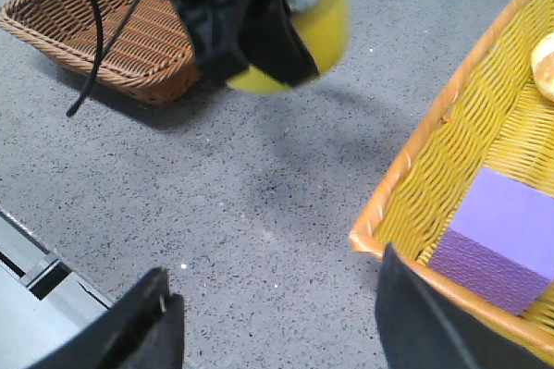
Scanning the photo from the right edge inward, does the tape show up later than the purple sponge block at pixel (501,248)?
yes
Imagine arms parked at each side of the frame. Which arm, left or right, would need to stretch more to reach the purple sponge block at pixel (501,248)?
left
